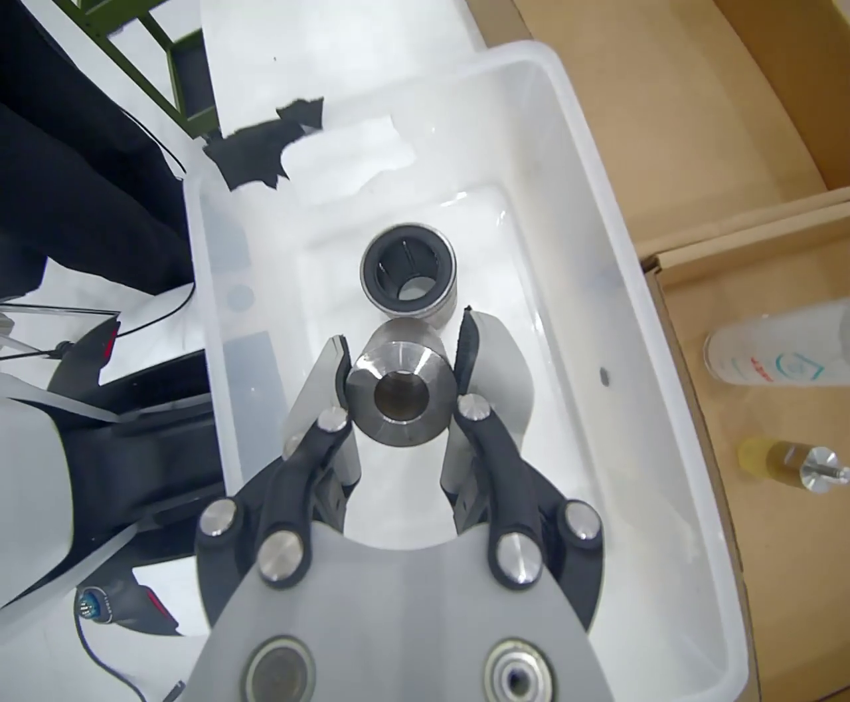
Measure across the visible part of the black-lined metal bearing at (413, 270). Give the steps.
Real size ≈ 5.1 cm
Endpoints: (360, 267), (456, 274)
Apparent size = sqrt((456 - 360)^2 + (274 - 267)^2) = 96 px
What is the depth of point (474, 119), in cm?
18.0
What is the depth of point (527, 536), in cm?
5.9
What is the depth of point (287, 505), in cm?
6.6
